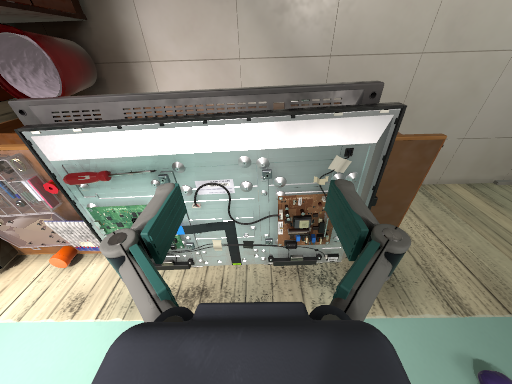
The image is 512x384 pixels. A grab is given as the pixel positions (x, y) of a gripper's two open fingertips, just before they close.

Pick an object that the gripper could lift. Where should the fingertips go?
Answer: [[107, 164], [117, 182]]

